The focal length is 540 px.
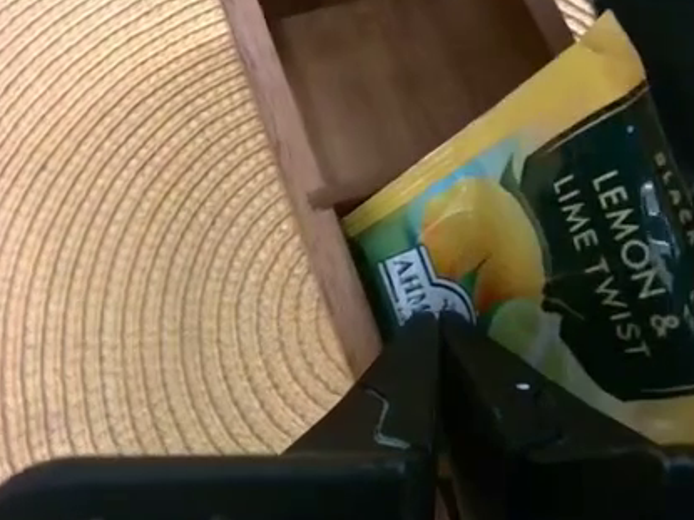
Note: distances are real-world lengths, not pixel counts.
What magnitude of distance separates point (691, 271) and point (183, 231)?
0.134 meters

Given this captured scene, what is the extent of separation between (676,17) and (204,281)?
5.21 inches

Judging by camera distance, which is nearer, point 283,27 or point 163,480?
point 163,480

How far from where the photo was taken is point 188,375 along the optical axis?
0.157m

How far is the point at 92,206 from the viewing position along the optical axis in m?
0.168

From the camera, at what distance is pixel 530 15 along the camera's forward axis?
0.131 metres

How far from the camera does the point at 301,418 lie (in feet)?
0.503

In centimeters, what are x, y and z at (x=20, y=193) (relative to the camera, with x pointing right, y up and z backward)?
(-9.6, 2.0, -16.8)

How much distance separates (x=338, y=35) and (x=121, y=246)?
9.2cm

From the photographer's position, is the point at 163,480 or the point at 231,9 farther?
the point at 231,9

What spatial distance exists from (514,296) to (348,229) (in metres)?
0.039

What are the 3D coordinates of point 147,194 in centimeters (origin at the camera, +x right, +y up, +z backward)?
(-6.0, 2.0, -17.0)

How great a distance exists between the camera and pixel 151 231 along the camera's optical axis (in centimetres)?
16.7

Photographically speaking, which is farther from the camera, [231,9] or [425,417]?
[231,9]

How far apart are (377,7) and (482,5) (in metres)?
0.036

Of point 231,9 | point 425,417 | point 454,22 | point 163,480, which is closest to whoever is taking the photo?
point 163,480

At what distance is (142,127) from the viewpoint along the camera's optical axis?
175mm

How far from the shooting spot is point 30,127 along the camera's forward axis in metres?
0.174

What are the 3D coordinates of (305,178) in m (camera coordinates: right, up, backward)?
(-0.009, 0.018, -0.119)

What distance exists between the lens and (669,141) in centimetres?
8.6

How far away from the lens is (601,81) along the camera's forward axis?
0.284ft

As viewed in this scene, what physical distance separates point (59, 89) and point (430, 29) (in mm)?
119

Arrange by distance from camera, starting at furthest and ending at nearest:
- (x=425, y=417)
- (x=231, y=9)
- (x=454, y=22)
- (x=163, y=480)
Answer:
1. (x=454, y=22)
2. (x=231, y=9)
3. (x=425, y=417)
4. (x=163, y=480)
